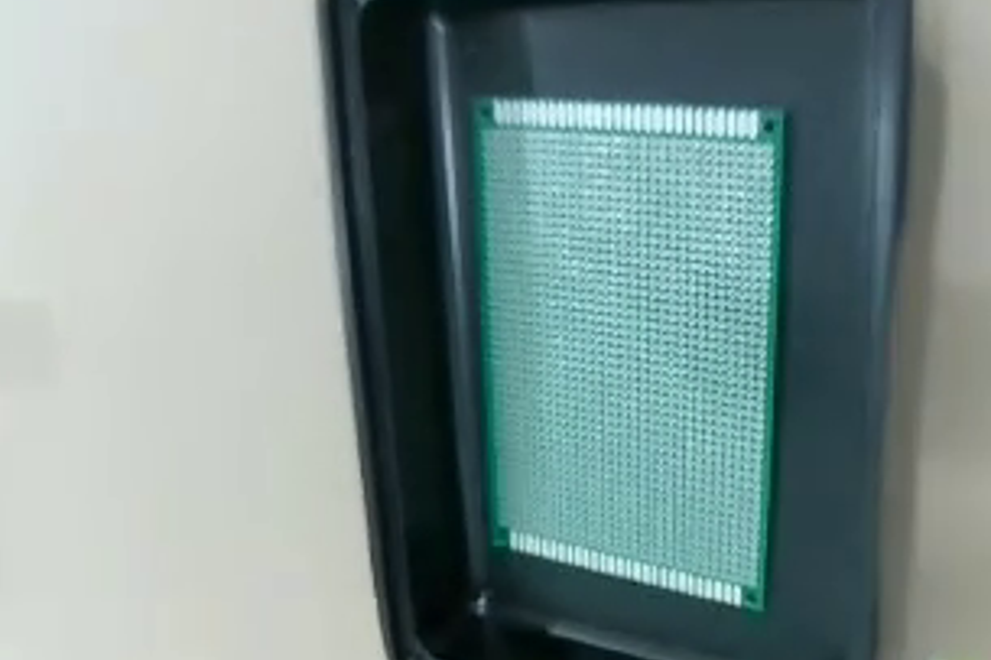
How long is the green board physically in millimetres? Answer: 120
